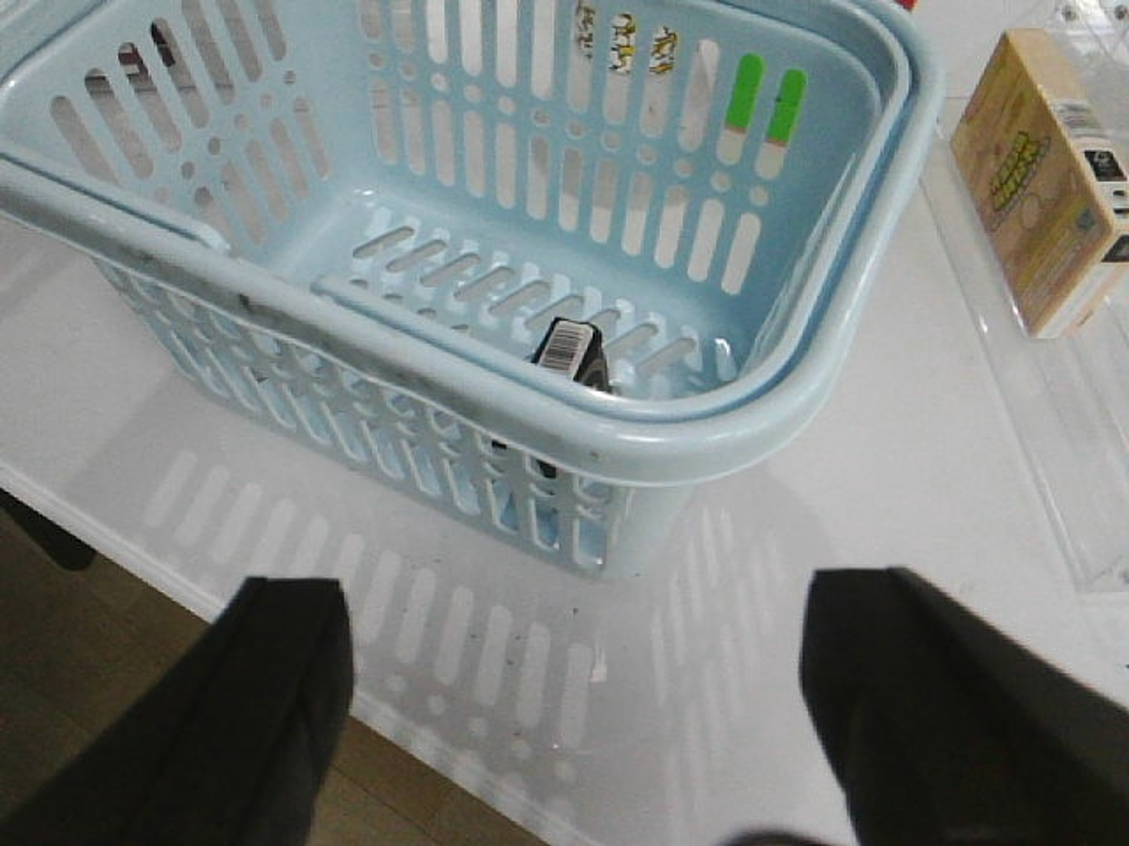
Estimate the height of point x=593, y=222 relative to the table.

4.0 cm

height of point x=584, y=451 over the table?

17.9 cm

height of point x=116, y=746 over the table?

29.0 cm

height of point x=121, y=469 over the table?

0.0 cm

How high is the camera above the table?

37.5 cm

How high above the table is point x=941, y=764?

29.1 cm

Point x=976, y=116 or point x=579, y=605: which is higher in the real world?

point x=976, y=116

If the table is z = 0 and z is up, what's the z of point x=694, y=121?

11.3 cm

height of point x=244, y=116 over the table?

9.3 cm

